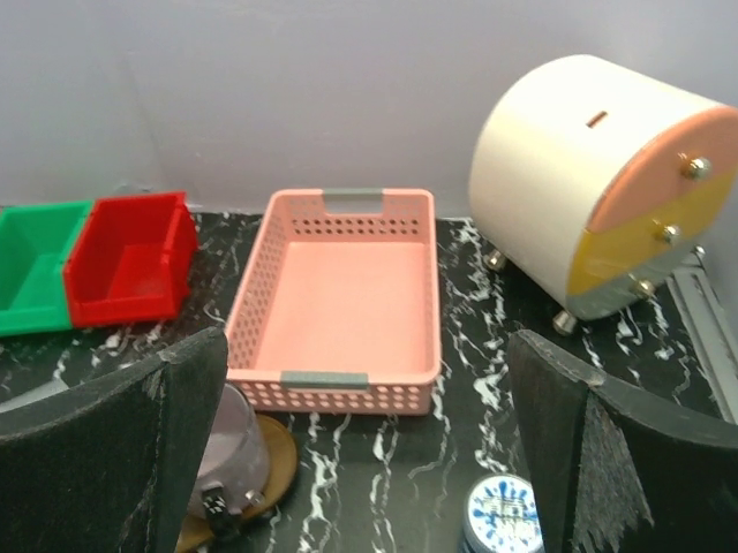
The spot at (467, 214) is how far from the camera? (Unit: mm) 755 millimeters
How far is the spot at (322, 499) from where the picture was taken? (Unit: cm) 46 centimeters
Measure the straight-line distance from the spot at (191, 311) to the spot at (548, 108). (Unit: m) 0.47 meters
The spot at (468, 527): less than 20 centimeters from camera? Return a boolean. false
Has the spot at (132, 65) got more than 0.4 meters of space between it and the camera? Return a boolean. true
